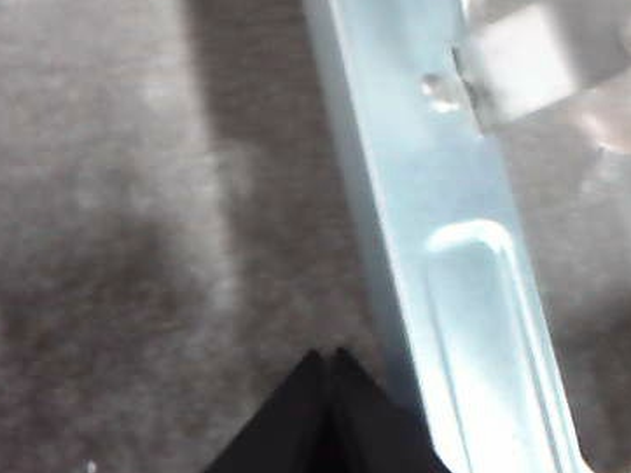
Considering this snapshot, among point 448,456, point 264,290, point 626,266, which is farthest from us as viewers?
point 626,266

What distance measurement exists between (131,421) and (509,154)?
11.5 cm

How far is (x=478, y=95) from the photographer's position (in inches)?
4.73

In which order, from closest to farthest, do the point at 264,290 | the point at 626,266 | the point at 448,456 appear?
the point at 448,456 < the point at 264,290 < the point at 626,266

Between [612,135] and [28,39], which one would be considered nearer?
[28,39]

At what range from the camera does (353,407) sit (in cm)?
10.0

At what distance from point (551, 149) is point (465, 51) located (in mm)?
95

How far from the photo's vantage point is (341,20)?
107 mm

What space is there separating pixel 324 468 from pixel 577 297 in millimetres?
114

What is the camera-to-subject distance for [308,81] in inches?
6.24

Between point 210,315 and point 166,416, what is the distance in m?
0.018

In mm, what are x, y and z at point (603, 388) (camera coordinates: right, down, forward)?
(72, 38, 202)

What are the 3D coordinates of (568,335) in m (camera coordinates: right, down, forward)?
(0.063, 0.024, 0.197)

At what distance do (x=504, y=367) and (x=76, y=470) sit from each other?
2.50 inches

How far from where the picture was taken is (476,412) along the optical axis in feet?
0.359

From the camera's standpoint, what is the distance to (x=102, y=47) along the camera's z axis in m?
0.131

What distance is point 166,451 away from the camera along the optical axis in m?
0.128

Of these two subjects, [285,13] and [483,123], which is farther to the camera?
[285,13]

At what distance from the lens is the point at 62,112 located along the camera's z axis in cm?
12.5

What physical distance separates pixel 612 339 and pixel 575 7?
12.1 centimetres

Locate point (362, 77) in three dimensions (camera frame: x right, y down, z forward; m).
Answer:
(0.006, -0.022, 0.107)

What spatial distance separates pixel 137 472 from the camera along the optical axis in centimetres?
12.5

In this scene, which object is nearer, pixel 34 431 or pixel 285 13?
pixel 34 431
